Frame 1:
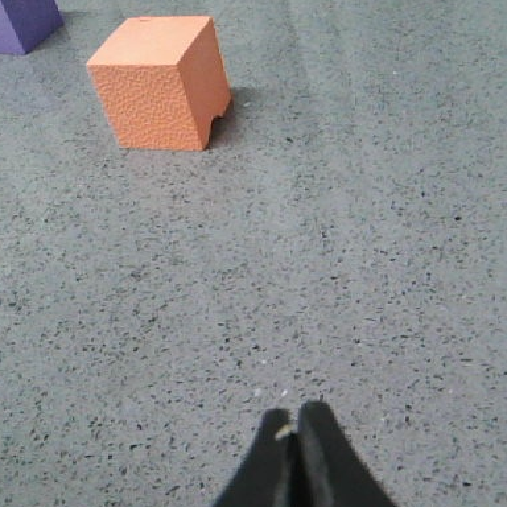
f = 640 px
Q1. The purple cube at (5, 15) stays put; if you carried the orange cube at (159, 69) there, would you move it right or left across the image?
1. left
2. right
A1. 1

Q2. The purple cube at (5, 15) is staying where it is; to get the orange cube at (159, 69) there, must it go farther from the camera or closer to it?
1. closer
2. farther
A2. 2

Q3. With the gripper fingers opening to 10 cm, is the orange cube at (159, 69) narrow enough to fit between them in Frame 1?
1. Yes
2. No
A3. 1

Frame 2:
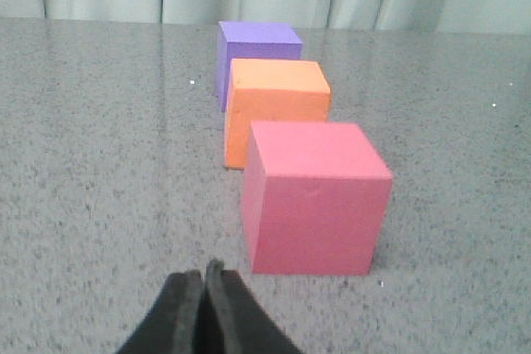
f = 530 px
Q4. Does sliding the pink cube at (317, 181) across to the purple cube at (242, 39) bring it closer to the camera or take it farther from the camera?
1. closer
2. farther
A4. 2

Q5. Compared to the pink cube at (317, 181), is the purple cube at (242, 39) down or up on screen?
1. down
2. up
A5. 2

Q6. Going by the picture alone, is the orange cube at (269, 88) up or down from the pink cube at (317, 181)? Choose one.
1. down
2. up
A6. 2

